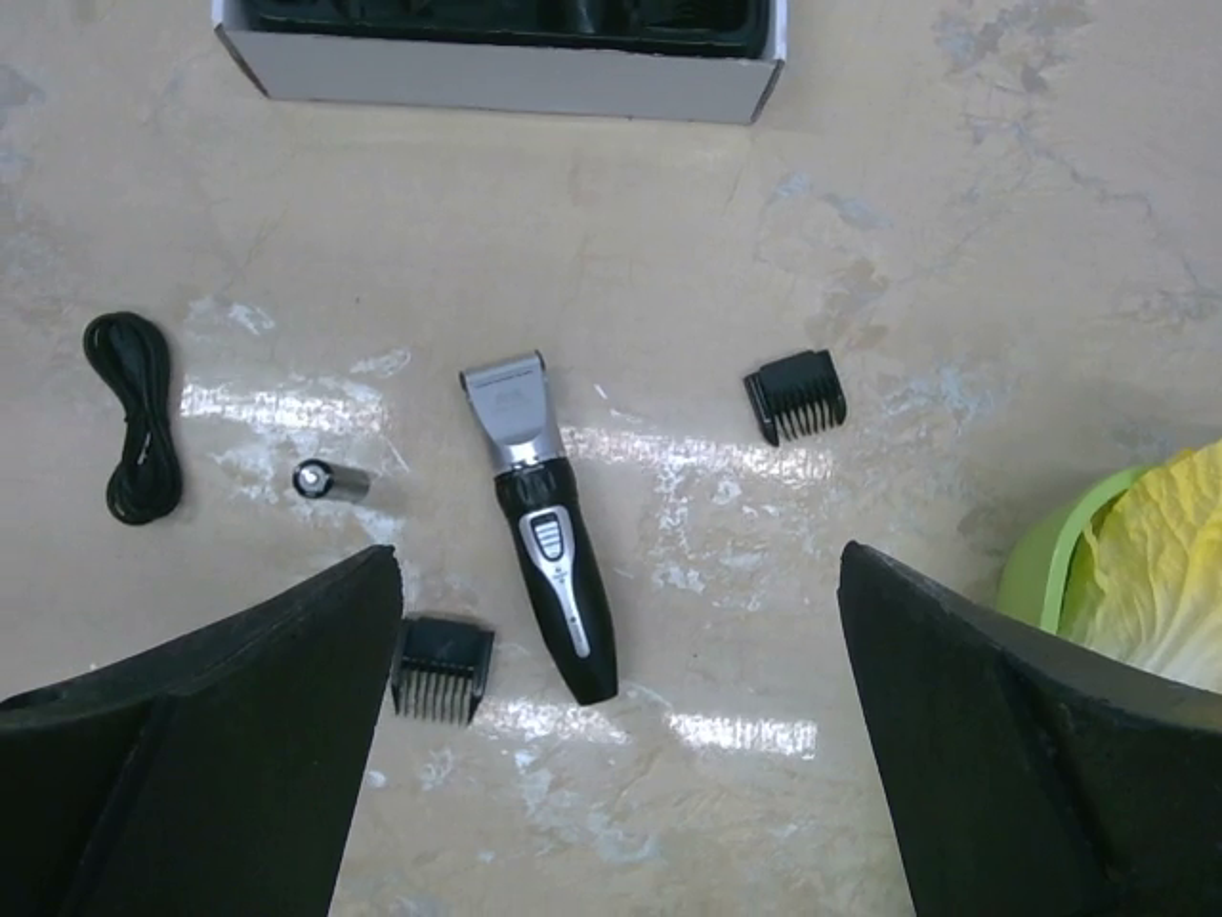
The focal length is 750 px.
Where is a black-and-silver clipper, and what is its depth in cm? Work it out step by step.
Position in the image: (506, 392)
Edges: (500, 363), (593, 704)
Span in pixels = √((593 − 500)² + (704 − 363)²) = 353 px
Physical span ≈ 17.8 cm
Depth = focal length × physical span ÷ span in pixels = 750 × 17.8 ÷ 353 = 37.8 cm
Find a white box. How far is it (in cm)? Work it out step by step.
Position in the image: (302, 67)
Edges: (237, 62), (783, 62)
Span in pixels = 783 − 237 = 546 px
Physical span ≈ 27.4 cm
Depth = focal length × physical span ÷ span in pixels = 750 × 27.4 ÷ 546 = 37.6 cm
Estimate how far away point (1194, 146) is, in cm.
44.9
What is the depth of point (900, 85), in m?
0.436
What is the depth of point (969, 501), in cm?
42.6
